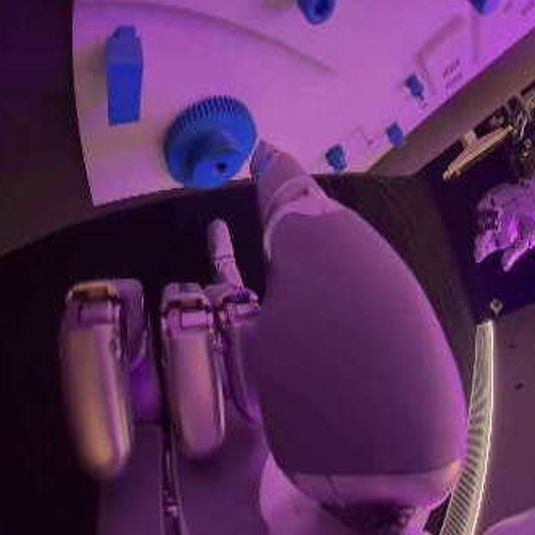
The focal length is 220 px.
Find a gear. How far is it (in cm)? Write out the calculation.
Pixel: (210, 142)
Endpoints: (209, 99), (209, 187)
Size in pixels = 187 - 99 = 88 px
True size: about 4.5 cm
Distance = focal length * true size / size in pixels = 220 * 4.5 / 88 = 11.2 cm
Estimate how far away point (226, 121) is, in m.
0.11
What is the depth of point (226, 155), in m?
0.12
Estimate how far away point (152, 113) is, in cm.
9.1
